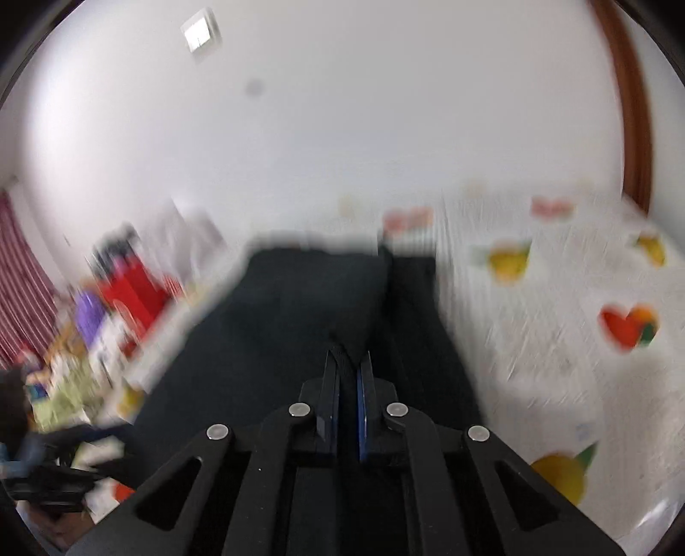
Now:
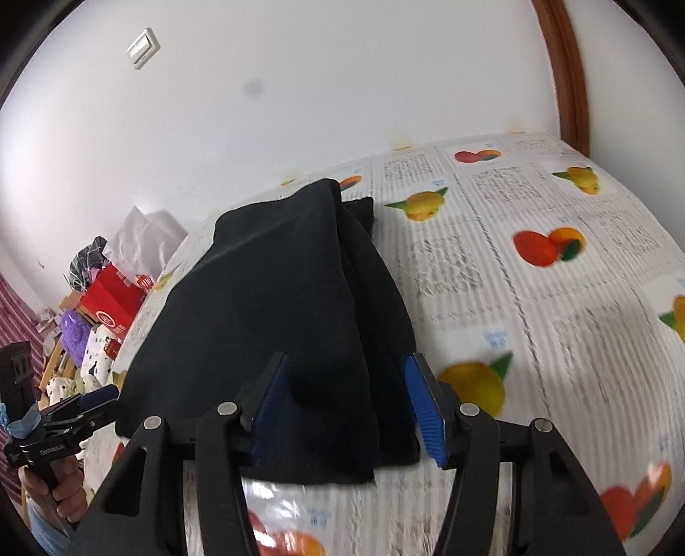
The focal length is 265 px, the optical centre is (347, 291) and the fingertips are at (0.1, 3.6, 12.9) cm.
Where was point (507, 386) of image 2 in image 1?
[587, 478]
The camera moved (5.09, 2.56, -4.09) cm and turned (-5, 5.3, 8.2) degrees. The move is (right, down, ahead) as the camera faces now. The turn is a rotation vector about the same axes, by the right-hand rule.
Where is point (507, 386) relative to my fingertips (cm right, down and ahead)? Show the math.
Same point in image 1: (587, 478)
Lens distortion: too large to triangulate
Depth by eye ≈ 14.0 cm
Right of the camera ≈ 10.3 cm
Down from the camera ≈ 6.1 cm
From the fingertips = (right, down, depth) - fingertips = (10.3, 6.1, 14.0) - (0.1, 3.6, 12.9) = (10.2, 2.5, 1.1) cm
If I closed now, would that point be between the fingertips? no
